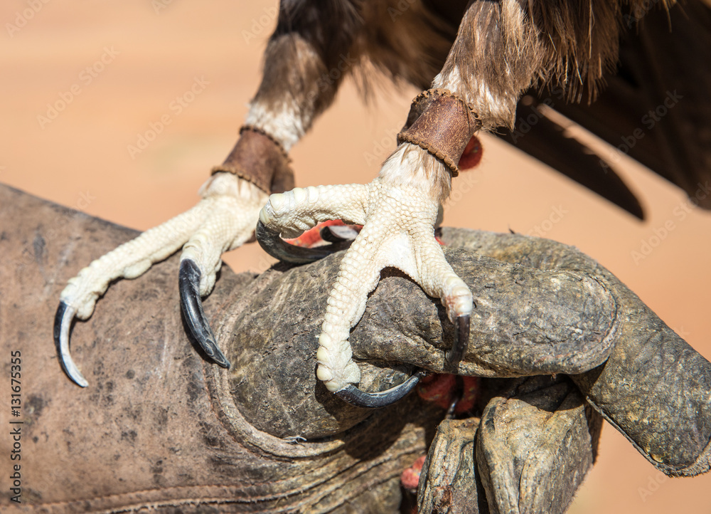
The span of the stitched leather cuff at x=440, y=126 from edge to edge is 0.8 inches.
As far as I can tell, the stitched leather cuff at x=440, y=126 is 7.1 inches from the camera.
